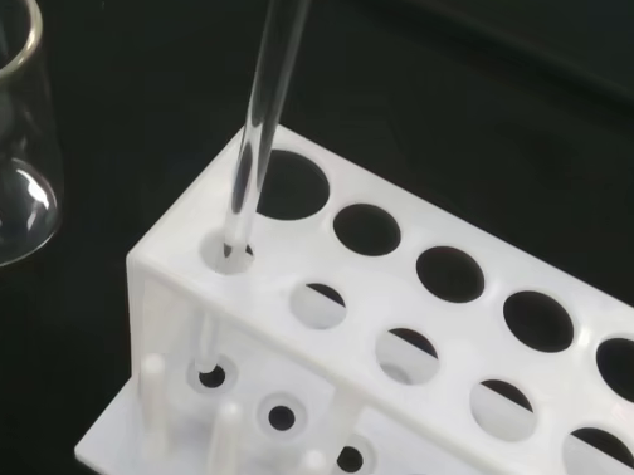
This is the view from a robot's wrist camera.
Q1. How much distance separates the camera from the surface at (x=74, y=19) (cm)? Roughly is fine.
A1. ~39cm.

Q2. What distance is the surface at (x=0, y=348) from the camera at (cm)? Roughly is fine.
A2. ~29cm.

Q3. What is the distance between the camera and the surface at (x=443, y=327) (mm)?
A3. ~219mm.

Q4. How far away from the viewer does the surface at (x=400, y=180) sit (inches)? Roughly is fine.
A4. ~14in.

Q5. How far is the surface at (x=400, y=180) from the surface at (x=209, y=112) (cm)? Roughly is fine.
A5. ~10cm.

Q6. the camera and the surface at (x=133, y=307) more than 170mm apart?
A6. Yes.

